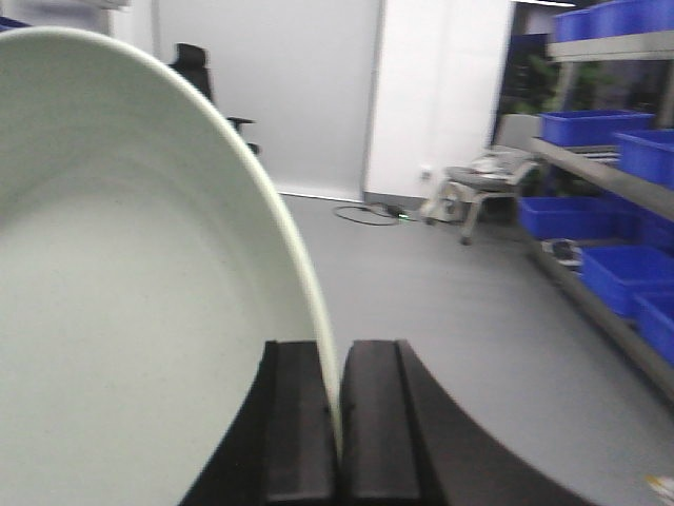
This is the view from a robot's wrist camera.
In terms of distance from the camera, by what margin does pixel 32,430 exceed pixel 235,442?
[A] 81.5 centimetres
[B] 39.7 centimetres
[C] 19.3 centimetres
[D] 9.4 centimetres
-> D
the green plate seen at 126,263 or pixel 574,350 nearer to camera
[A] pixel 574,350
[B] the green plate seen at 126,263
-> B
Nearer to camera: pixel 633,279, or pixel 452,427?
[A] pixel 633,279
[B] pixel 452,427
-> B
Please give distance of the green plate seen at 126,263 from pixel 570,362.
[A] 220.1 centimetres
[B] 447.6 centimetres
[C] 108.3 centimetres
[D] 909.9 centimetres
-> A
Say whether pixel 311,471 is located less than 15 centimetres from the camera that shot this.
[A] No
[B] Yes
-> B
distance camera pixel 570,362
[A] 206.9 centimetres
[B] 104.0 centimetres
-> A
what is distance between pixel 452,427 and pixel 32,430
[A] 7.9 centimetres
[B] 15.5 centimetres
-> B
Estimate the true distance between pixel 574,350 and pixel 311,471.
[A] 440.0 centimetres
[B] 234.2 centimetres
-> B
